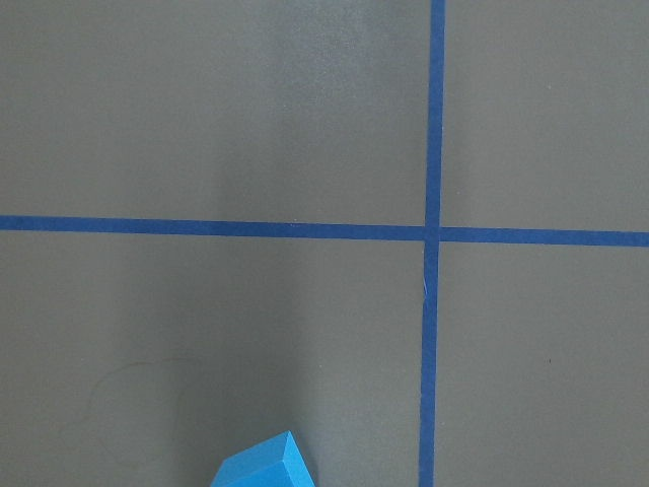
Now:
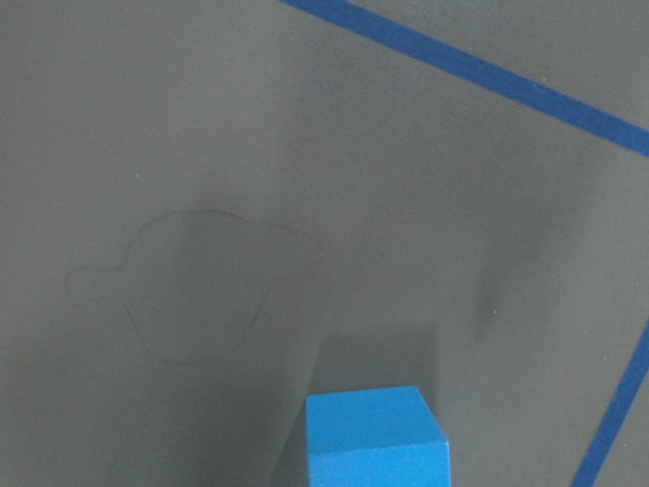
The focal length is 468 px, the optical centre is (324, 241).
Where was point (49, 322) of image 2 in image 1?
[56, 464]
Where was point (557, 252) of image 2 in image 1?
[348, 316]
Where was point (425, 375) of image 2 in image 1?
[296, 423]
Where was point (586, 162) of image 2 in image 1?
[344, 257]
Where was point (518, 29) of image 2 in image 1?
[272, 198]
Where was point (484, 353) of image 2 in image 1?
[328, 396]
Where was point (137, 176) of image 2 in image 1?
[82, 359]
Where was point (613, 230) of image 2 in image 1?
[378, 291]
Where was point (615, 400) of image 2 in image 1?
[427, 398]
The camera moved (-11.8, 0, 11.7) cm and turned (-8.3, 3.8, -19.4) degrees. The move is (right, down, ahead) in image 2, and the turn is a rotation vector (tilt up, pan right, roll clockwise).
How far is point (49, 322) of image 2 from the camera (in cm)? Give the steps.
In image 1: (56, 464)
Lens distortion: small
With the camera's turn undone = (56, 464) rotated by (8.3, -3.8, 19.4) degrees = (-23, 290)
Disparity in x = -23 - 49 = -72 px
Pixels from centre = -23 - 324 = -347 px
Depth = (focal length * move right - pixels from centre * move ahead) / disparity = (468 * (-11.8) - (-347) * 11.7) / (-72) = (-5522.4 - (-4059.9)) / (-72) = -1462.5 / (-72) = 20.3 cm
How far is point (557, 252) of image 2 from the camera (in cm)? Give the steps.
In image 1: (348, 316)
Lens distortion: small
With the camera's turn undone = (348, 316) rotated by (8.3, -3.8, 19.4) degrees = (303, 247)
Disparity in x = 303 - 557 = -254 px
Pixels from centre = 303 - 324 = -21 px
Depth = (focal length * move right - pixels from centre * move ahead) / disparity = (468 * (-11.8) - (-21) * 11.7) / (-254) = (-5522.4 - (-245.7)) / (-254) = -5276.7 / (-254) = 20.8 cm
